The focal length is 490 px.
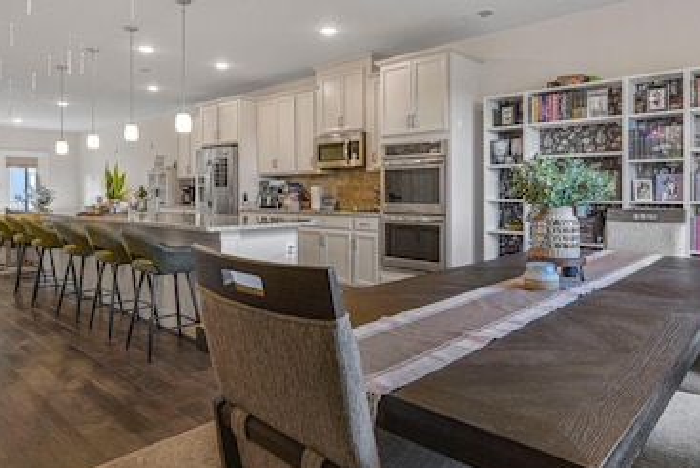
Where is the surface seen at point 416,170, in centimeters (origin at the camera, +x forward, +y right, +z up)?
(455, 64, 62)

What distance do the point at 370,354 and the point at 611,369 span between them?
0.50 m

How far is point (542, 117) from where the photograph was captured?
13.0ft

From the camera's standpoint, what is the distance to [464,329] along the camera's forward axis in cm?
129

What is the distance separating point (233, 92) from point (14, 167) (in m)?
7.06

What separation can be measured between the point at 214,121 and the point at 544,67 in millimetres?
4663

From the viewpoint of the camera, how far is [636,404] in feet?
2.75

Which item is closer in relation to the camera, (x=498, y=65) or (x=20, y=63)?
(x=498, y=65)

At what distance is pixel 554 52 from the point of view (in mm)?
4126

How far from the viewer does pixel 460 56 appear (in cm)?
435

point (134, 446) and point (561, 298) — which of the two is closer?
point (561, 298)

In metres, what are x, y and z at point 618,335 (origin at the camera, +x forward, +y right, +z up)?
(1.22, 0.67, -0.24)

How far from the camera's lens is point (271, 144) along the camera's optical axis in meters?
6.35

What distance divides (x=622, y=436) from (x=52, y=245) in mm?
4885

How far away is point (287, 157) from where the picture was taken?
6148mm

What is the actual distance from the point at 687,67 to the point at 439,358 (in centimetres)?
340

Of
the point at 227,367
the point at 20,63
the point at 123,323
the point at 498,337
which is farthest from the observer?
the point at 20,63

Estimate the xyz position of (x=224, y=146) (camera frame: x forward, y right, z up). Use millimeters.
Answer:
(6764, -1753, 1261)

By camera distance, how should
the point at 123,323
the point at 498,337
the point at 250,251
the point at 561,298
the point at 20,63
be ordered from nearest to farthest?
the point at 498,337
the point at 561,298
the point at 250,251
the point at 123,323
the point at 20,63

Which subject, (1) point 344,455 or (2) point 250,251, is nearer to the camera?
(1) point 344,455

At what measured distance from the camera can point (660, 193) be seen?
350cm

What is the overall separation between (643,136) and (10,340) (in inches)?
196

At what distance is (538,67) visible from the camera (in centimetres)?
423
